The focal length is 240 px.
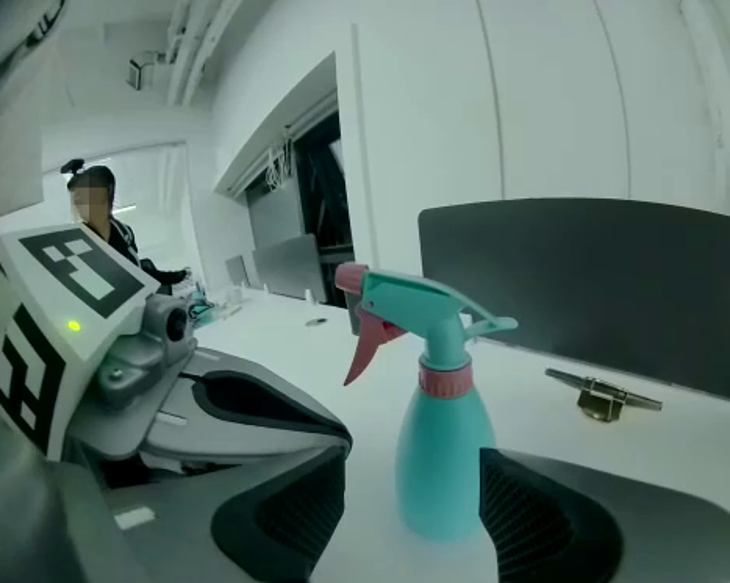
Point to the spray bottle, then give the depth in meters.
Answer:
(440, 457), 0.103 meters

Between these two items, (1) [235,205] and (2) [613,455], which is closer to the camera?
(2) [613,455]

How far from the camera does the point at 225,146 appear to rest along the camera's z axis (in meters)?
1.747

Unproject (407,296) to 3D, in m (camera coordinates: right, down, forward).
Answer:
(0.019, 0.002, 0.108)

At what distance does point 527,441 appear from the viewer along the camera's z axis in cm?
18.0

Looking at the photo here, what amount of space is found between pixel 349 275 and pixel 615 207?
12.81 inches

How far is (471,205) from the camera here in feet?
1.124

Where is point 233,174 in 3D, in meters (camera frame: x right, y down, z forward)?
(-1.111, -0.983, 1.849)

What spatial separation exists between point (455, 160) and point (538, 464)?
2.272ft

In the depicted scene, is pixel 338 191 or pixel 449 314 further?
pixel 338 191

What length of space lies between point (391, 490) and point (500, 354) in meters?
0.281

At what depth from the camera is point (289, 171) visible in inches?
59.34

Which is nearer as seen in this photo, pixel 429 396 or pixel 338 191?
pixel 429 396

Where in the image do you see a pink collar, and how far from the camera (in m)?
[443,379], 0.106 m

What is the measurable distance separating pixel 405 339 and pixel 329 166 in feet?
4.498

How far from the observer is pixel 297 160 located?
1.413m

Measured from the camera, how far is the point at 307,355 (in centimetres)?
49.3

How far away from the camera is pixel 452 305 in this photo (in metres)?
0.103

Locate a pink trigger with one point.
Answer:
[365, 346]

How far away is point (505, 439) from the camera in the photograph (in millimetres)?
191
